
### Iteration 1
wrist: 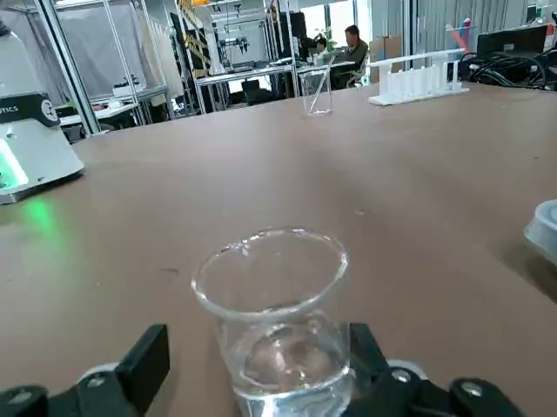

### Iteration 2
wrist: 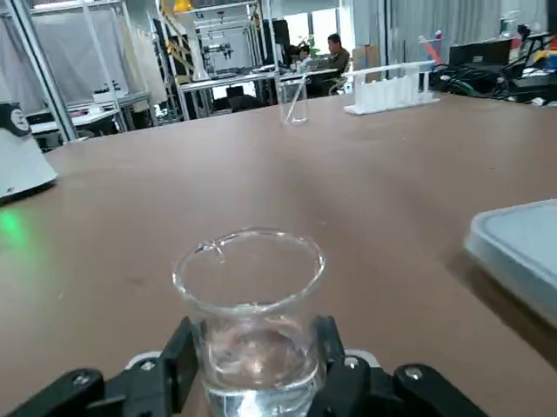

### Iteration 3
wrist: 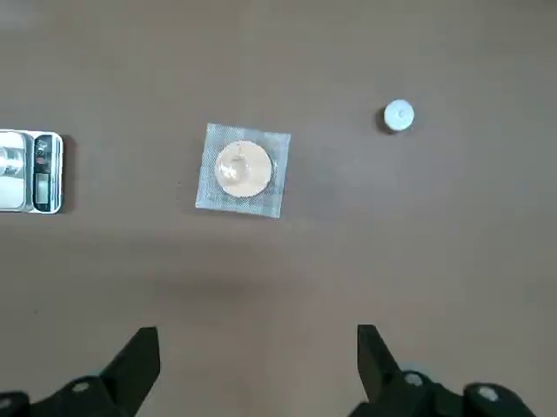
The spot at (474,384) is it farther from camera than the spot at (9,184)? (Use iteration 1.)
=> no
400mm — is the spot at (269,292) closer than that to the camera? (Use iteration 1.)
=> yes
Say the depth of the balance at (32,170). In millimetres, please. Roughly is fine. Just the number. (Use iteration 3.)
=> 610
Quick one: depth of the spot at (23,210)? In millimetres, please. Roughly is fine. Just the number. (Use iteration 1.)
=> 491
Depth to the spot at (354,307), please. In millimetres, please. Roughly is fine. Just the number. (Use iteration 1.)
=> 204
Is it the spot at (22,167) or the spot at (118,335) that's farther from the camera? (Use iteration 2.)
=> spot at (22,167)
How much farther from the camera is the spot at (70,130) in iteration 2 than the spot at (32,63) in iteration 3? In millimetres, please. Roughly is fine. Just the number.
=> 544
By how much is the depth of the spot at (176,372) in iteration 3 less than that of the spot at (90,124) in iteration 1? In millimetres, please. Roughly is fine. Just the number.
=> 532
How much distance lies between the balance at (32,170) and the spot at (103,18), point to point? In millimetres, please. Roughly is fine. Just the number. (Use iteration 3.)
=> 309
